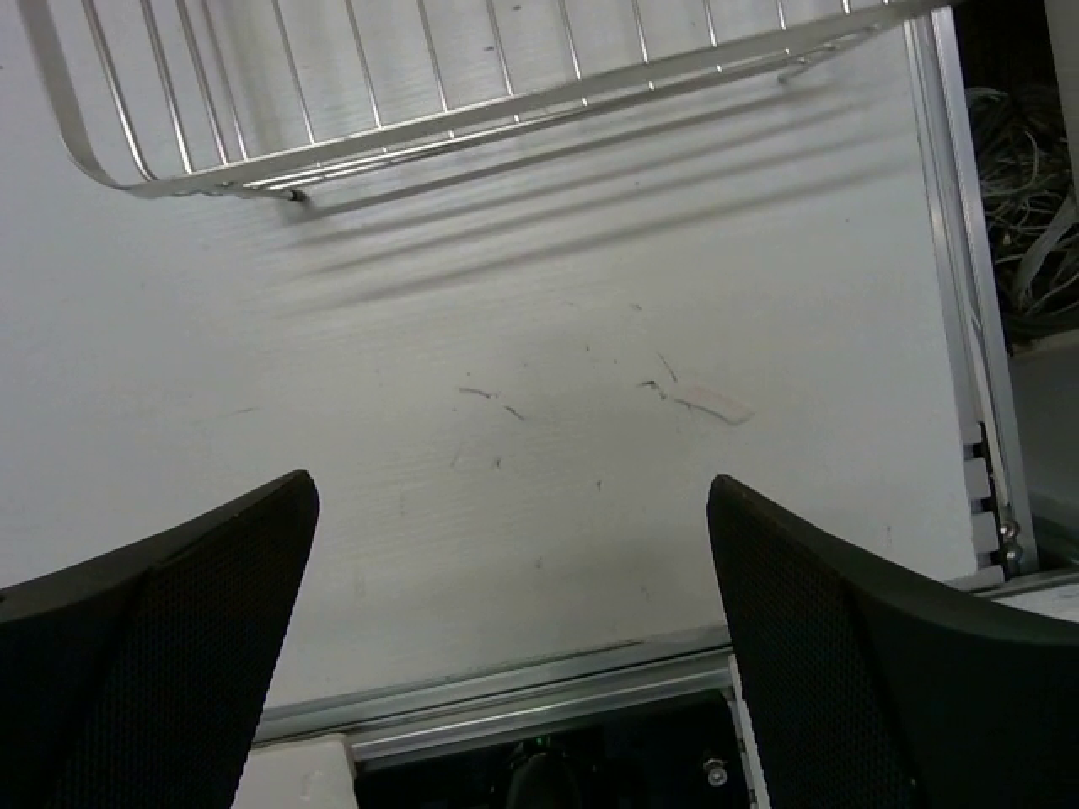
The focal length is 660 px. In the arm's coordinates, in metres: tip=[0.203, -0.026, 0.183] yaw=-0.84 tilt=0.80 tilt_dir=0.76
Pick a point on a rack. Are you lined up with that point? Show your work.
Rack: at (186, 130)
Where the gripper would land if lowered straight down: (537, 418)
Error right in the picture ≈ -0.170 m
Error up in the picture ≈ 0.136 m
Picture right, in the arm's axes = (cos(yaw), sin(yaw)) = (cos(-0.84), sin(-0.84)) = (0.667, -0.745)
Picture up, in the arm's axes = (-sin(yaw), cos(yaw)) = (0.745, 0.667)
Move = error right · picture right + error up · picture up = -0.170 · (0.667, -0.745) + 0.136 · (0.745, 0.667) = (-0.012, 0.217) m
Goal = tip + move = (0.203, -0.026) + (-0.012, 0.217) = (0.191, 0.191) m
Length of the move = √((-0.012)² + 0.217²) = 0.217 m
Lined up (within 0.02 m)? 0.217 ≥ 0.02, so no
